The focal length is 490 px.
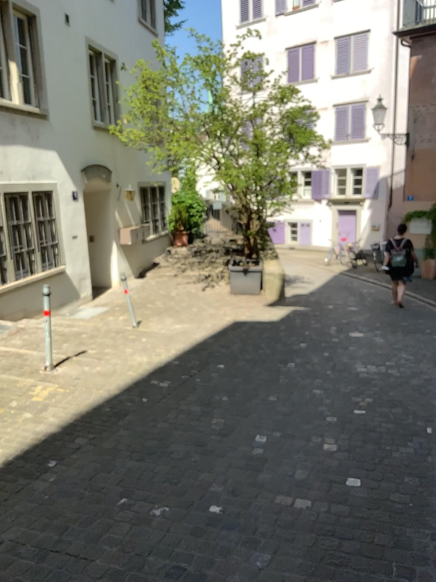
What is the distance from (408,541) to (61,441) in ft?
7.63

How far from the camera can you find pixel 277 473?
3.02 meters

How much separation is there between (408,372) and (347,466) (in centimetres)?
213

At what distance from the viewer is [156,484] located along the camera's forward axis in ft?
9.59

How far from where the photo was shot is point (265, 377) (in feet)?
16.1

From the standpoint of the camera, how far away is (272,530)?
2.46 metres

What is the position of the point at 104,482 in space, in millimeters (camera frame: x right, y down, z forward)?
(-690, 1161, 2963)

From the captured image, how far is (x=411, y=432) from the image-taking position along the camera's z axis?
3.56 meters

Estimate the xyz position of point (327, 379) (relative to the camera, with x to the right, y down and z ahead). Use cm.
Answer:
(106, 88, 480)

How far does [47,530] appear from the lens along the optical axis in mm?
2508

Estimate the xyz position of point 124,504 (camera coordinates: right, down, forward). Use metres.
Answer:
(-0.52, 1.19, 2.72)

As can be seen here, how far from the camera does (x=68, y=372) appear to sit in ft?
16.1

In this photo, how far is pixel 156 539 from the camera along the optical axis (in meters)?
2.42

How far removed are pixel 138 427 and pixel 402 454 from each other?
188 centimetres

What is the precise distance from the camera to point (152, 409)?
4.07 meters

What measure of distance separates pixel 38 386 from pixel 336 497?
2.91 metres
